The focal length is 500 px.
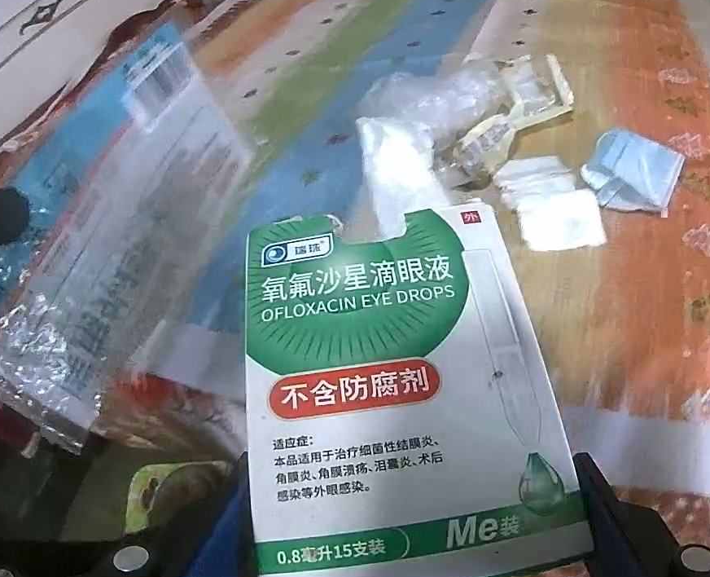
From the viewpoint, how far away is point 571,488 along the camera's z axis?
90 millimetres

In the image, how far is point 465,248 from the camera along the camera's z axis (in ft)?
0.420

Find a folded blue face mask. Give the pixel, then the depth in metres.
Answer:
(631, 169), 0.319 metres

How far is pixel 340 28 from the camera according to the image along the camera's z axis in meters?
0.708

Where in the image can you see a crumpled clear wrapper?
(444,96)

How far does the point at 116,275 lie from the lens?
18.2 centimetres

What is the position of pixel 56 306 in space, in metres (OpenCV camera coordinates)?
(-0.109, 0.004, 0.159)

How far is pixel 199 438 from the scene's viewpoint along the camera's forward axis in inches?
15.42

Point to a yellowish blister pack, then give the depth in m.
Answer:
(534, 96), 0.406 m

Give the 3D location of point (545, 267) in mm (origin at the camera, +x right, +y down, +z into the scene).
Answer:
(127, -16, 321)

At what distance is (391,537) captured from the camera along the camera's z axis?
89 mm

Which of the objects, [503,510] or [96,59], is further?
[96,59]

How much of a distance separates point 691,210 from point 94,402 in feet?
1.312

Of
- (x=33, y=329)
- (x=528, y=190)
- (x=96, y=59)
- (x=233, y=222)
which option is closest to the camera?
(x=33, y=329)

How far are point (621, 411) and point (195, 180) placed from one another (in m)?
0.251

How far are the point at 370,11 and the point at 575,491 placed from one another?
81.8 centimetres

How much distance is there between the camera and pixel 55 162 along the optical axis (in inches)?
6.33

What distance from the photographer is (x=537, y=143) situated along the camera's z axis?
0.413 metres

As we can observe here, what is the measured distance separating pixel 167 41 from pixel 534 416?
222 mm

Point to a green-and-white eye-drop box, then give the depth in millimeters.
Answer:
(396, 407), 104 millimeters
